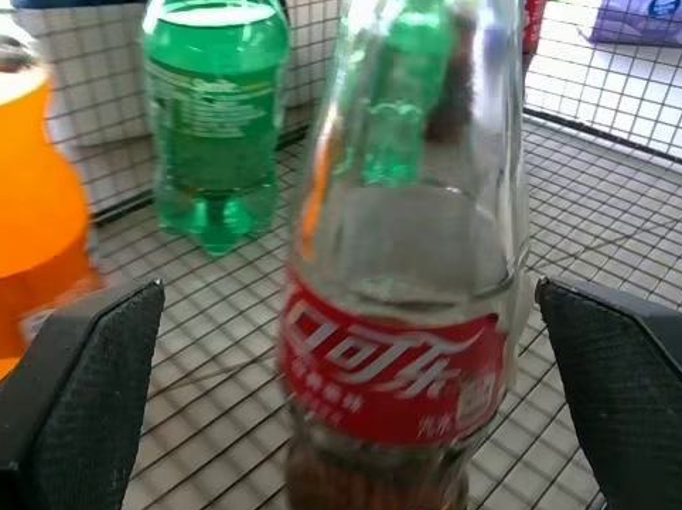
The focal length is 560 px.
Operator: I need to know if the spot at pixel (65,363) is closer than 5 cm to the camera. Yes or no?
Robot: no
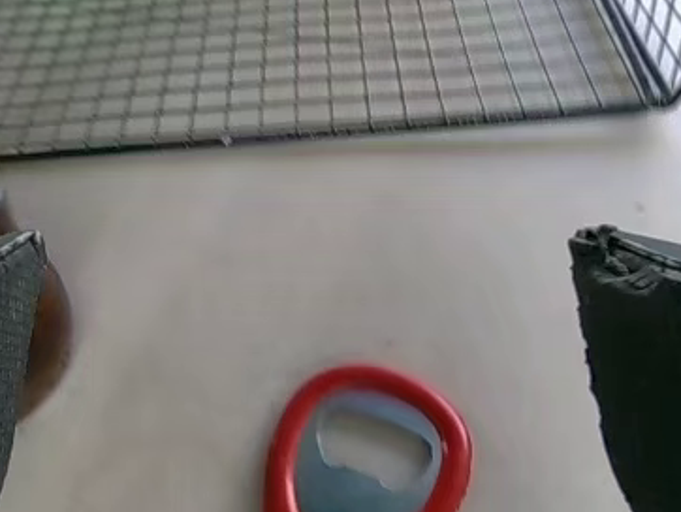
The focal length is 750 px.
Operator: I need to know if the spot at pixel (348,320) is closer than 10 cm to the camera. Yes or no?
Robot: no
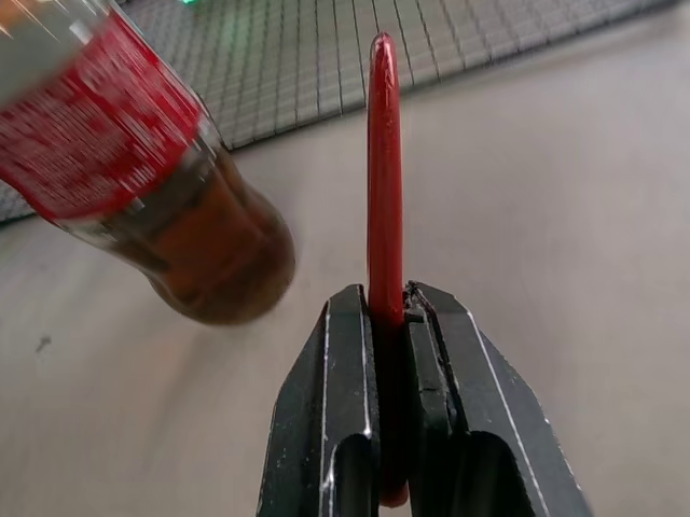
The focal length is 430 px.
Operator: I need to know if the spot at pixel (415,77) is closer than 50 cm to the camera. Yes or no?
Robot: yes
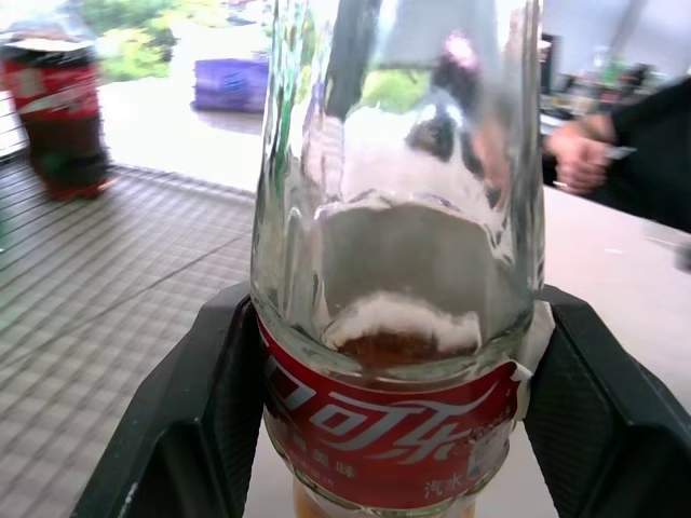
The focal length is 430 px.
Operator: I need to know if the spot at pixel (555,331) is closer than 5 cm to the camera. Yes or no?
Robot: no
